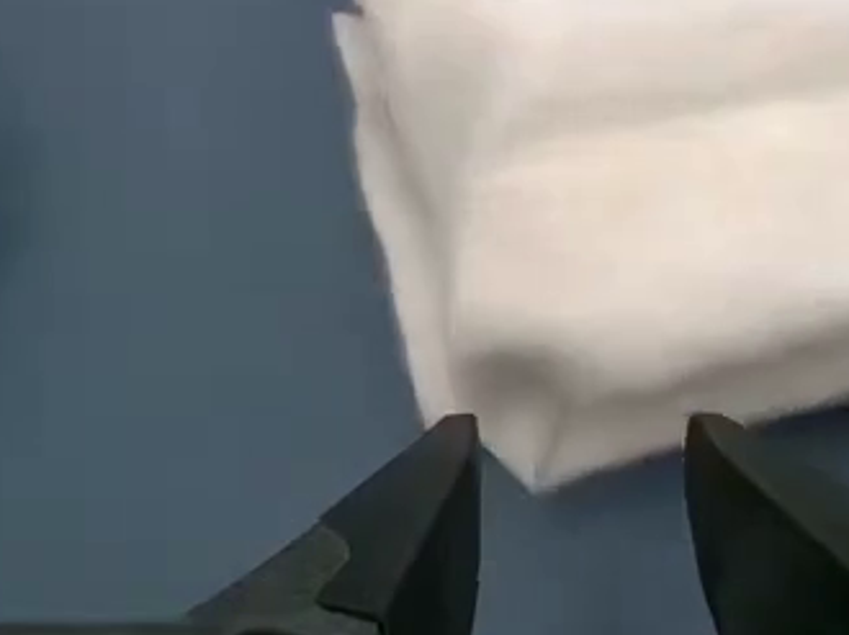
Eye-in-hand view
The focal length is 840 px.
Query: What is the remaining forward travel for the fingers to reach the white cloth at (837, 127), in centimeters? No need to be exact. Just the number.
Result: 5
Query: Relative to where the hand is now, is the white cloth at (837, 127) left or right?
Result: right
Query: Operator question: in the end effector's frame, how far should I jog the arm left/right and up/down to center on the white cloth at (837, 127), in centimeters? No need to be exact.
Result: 5 to the right; 4 up
